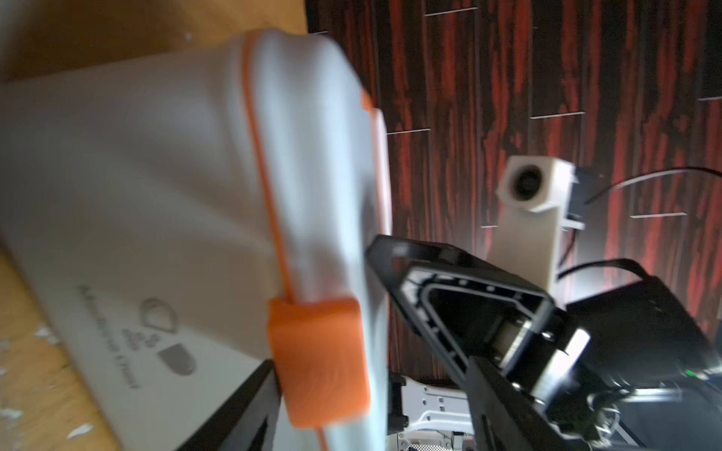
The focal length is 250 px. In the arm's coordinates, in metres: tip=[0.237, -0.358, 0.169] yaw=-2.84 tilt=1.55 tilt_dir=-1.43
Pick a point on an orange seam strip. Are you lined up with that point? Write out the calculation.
Orange seam strip: pixel (252, 35)
Going straight down, the gripper lands at: (357, 372)
Gap right in the image ≈ -0.099 m
Gap up in the image ≈ 0.048 m
Image right, in the arm's axes = (cos(yaw), sin(yaw)) = (cos(-2.84), sin(-2.84)) = (-0.955, -0.297)
Image up, in the arm's axes = (-sin(yaw), cos(yaw)) = (0.297, -0.955)
Move = gap right × image right + gap up × image up = -0.099 × (-0.955, -0.297) + 0.048 × (0.297, -0.955) = (0.109, -0.016) m
New position = tip + move = (0.237, -0.358) + (0.109, -0.016) = (0.346, -0.374) m
Distance to move = √(0.109² + (-0.016)²) = 0.110 m
Lined up (within 0.02 m)? 0.110 ≥ 0.02, so no
